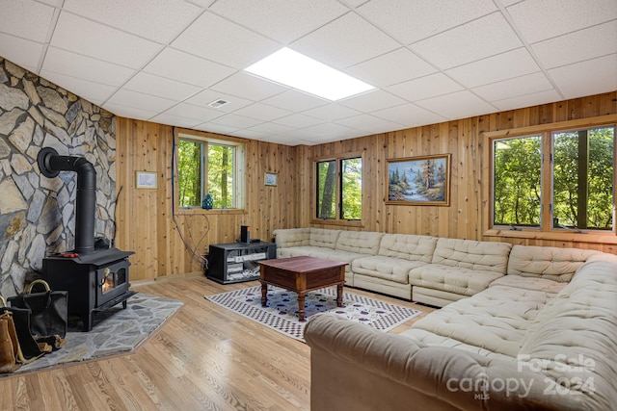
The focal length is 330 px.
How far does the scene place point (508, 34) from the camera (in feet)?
7.95

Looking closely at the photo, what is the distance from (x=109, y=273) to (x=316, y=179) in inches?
174

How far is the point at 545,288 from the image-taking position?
3322 mm

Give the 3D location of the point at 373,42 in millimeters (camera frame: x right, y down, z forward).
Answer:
(513, -1285, 2568)

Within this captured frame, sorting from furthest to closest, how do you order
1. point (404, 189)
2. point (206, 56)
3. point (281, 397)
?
point (404, 189)
point (206, 56)
point (281, 397)

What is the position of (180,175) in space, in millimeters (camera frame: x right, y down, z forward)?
(-2263, -530, 5770)

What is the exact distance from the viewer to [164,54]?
9.21 feet

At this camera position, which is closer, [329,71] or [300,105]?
[329,71]

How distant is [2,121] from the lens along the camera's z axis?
115 inches

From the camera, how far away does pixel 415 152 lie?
5.39 meters

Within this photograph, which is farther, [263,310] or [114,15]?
[263,310]

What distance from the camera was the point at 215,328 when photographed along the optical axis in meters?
3.41

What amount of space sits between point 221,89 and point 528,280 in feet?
13.3

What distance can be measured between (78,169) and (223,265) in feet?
8.30

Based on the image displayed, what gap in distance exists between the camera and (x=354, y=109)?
4391 millimetres

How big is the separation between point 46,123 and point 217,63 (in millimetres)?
2082

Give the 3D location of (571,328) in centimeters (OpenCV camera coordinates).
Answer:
(116, 54, 143)

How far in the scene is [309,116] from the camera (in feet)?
15.8

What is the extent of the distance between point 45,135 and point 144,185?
176 centimetres

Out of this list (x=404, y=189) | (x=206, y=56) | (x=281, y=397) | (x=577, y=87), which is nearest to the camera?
(x=281, y=397)

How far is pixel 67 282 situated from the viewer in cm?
326

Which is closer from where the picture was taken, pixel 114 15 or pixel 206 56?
pixel 114 15

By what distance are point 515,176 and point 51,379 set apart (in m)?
5.46
